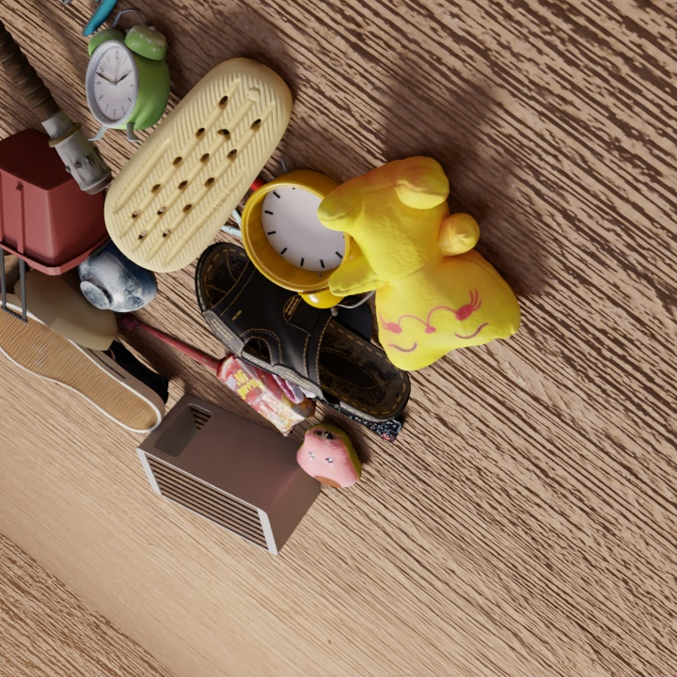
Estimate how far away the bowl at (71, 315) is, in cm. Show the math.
Edges: (25, 276), (116, 337)
Real span parallel to the image plane ≈ 14.9 cm
Apparent span = √((116 - 25)² + (337 - 276)²) = 110 px
Focal length ≈ 860 px
Depth = focal length · real span / apparent span = 860 · 14.9 / 110 = 116.5 cm
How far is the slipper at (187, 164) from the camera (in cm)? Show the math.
Edges: (272, 69), (125, 256)
Real span parallel to the image plane ≈ 22.9 cm
Apparent span = √((272 - 125)² + (256 - 69)²) = 238 px
Depth = focal length · real span / apparent span = 860 · 22.9 / 238 = 82.7 cm
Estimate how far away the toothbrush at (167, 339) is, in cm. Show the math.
Edges: (120, 316), (219, 367)
Real span parallel to the image plane ≈ 15.3 cm
Apparent span = √((219 - 120)² + (367 - 316)²) = 111 px
Depth = focal length · real span / apparent span = 860 · 15.3 / 111 = 118.5 cm
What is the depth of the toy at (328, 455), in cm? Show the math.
Edges: (296, 460), (360, 460)
Real span parallel to the image plane ≈ 8.2 cm
Apparent span = 360 - 296 = 64 px
Depth = focal length · real span / apparent span = 860 · 8.2 / 64 = 110.2 cm
